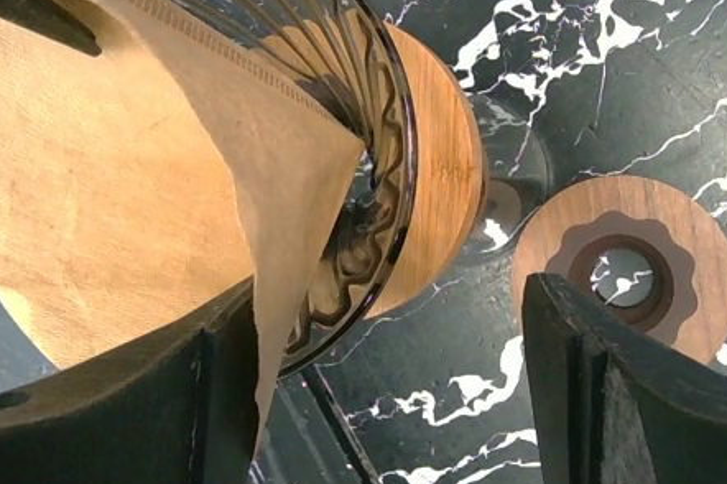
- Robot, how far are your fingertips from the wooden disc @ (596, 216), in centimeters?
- Measured from the fingertips, the wooden disc @ (596, 216) is 16.7 centimeters away.
